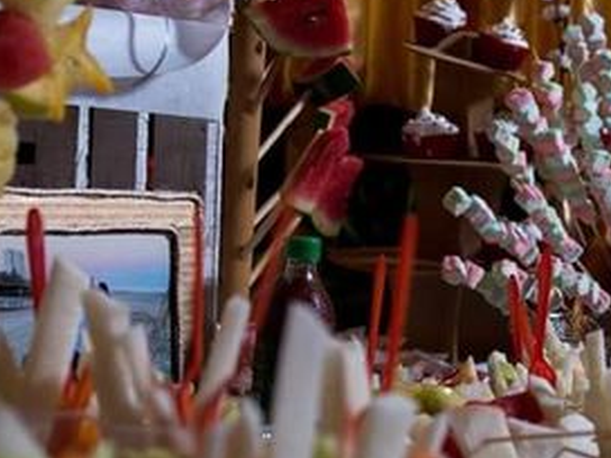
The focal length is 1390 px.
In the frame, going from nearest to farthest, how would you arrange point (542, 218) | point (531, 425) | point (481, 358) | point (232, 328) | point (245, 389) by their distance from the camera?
point (232, 328) → point (531, 425) → point (245, 389) → point (542, 218) → point (481, 358)

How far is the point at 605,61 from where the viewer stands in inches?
59.2

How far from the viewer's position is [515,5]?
227 cm

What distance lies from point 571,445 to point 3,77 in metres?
0.40

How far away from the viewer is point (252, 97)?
1.18 metres

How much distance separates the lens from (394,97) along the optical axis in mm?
2216

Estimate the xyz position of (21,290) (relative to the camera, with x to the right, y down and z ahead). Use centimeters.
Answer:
(-21, 5, 103)

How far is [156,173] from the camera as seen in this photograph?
127 centimetres

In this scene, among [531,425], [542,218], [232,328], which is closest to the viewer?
[232,328]

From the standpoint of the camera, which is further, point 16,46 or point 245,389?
point 245,389

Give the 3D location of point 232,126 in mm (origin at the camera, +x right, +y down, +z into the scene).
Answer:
(-62, -87, 1182)

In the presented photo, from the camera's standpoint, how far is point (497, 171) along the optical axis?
6.94ft

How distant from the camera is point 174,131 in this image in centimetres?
126

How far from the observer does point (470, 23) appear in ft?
7.59

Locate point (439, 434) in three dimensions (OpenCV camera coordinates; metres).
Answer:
(0.06, 0.09, 0.63)

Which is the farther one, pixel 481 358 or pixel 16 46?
pixel 481 358

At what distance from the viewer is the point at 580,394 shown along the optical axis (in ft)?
3.12

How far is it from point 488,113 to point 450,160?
0.29ft

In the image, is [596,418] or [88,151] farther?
[88,151]

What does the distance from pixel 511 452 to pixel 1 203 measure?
44cm

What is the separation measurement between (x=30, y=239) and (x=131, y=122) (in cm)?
47

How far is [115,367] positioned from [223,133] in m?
0.61

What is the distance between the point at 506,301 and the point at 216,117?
38cm
